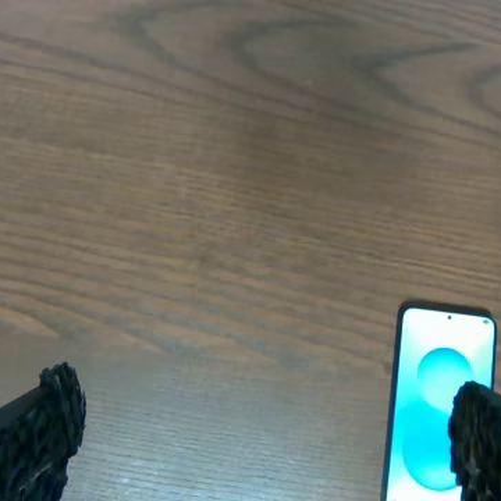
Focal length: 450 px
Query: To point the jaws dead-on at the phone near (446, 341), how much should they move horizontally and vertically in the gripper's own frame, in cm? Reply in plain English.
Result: The sideways and vertical offset from the gripper's axis to the phone near (446, 341) is 13.6 centimeters to the right and 14.1 centimeters down.
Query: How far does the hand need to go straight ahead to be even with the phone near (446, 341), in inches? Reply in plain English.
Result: Depth-wise, along the approach, the phone near (446, 341) lies in front of the fingers by 8.2 inches.
